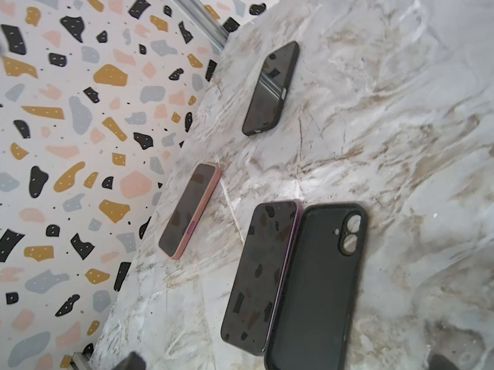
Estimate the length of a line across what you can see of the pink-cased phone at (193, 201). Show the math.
Actual span ≈ 14.8 cm
Endpoints: (166, 254), (212, 164)
Span in the image = sqrt((212 - 166)^2 + (254 - 164)^2) = 101 px
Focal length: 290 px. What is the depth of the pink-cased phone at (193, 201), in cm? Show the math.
Depth = focal length * actual span / span in the image = 290 * 14.8 / 101 = 42.5 cm
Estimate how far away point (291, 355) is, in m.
0.25
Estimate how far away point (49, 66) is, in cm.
52.5
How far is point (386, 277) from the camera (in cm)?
22.9
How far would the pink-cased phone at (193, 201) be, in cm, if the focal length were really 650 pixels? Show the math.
Depth = focal length * actual span / span in the image = 650 * 14.8 / 101 = 95.2 cm
